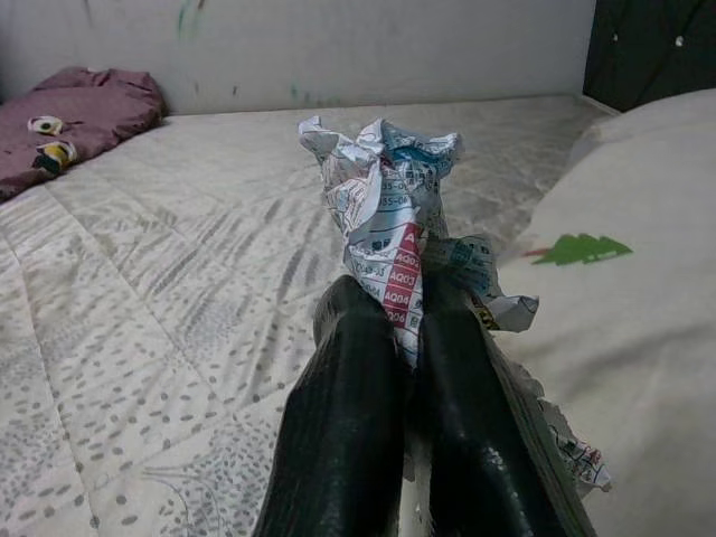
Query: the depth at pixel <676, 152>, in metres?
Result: ~0.322 m
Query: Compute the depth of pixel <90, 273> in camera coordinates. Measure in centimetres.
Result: ~55.6 cm
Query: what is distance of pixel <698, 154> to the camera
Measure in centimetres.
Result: ~30.7 cm
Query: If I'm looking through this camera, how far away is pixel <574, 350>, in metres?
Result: ~0.220 m
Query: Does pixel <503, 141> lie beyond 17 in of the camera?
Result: yep
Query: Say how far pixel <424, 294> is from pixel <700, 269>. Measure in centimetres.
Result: ~20.7 cm
